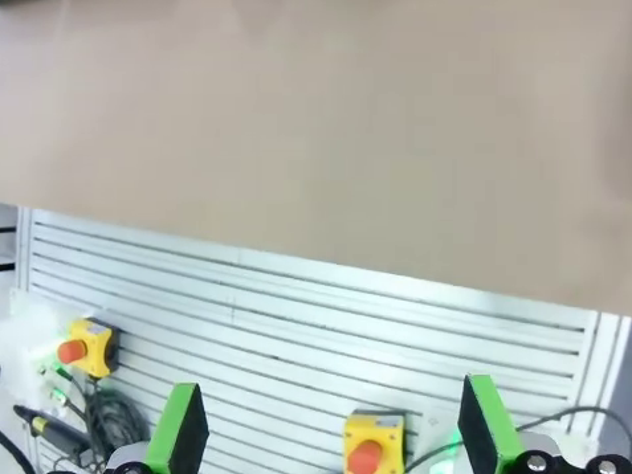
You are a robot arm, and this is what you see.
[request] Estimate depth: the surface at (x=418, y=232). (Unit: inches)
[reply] ~17.9 in
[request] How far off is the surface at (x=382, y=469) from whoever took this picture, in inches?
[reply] ~21.7 in
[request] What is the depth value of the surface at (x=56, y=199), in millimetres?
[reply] ~619 mm
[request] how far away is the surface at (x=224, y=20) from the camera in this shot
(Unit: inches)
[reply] ~20.1 in
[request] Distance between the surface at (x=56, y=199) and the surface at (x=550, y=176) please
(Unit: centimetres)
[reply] ~62.4 cm
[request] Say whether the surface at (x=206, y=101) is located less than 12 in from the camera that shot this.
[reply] no
